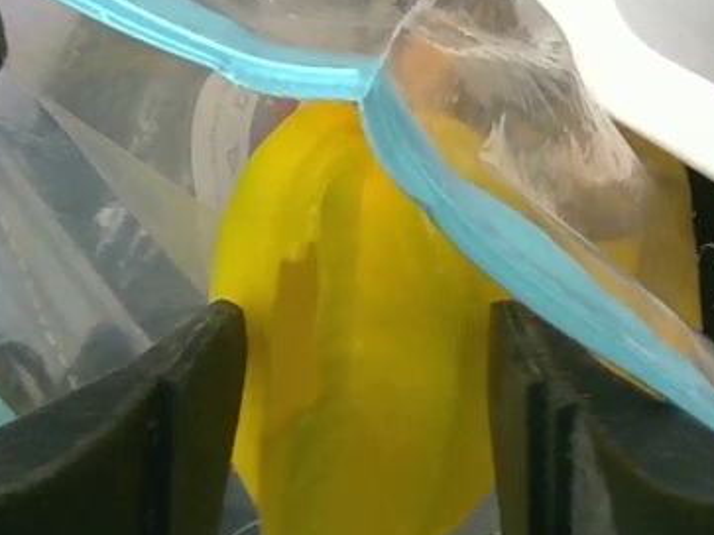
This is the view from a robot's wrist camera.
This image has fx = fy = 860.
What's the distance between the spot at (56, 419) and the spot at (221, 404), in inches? ~1.5 in
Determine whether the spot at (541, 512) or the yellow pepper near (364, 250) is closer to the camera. the spot at (541, 512)
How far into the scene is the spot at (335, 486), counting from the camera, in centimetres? ~14.8 cm
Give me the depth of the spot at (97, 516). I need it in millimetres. ~76 mm
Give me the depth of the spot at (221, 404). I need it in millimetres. ~128 mm
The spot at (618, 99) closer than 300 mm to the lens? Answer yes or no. yes
